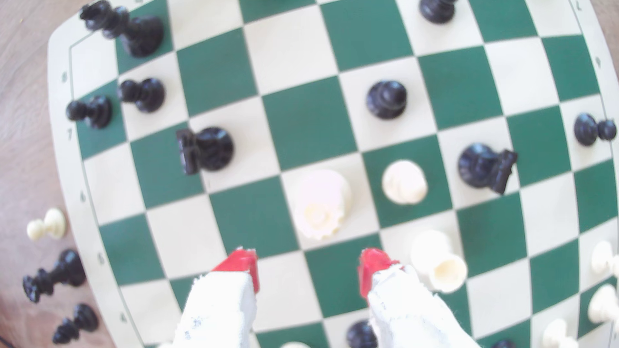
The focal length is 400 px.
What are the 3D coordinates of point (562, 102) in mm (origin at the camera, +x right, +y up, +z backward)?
(129, 43, -175)

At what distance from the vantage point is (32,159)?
190 millimetres

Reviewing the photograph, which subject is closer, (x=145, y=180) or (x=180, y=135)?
(x=180, y=135)

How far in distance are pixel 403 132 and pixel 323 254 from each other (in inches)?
2.71

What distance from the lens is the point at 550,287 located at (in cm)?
18.4

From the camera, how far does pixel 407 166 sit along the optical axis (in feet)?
0.569

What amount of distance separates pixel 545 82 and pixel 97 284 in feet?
0.914

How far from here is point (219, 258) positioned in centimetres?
18.9

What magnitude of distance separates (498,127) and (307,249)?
0.365ft

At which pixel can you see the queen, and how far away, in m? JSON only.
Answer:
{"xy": [322, 204], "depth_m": 0.136}

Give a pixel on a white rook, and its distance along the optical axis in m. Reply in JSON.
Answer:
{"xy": [437, 261], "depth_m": 0.156}

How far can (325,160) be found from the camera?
0.183 m

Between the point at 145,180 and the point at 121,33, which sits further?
the point at 145,180

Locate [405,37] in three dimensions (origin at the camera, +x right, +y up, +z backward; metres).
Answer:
(0.038, 0.069, -0.176)

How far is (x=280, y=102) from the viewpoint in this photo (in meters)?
0.181

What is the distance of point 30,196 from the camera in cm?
19.2

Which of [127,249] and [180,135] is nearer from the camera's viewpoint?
[180,135]

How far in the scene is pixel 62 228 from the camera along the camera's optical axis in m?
0.190

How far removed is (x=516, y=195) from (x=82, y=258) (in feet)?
0.811
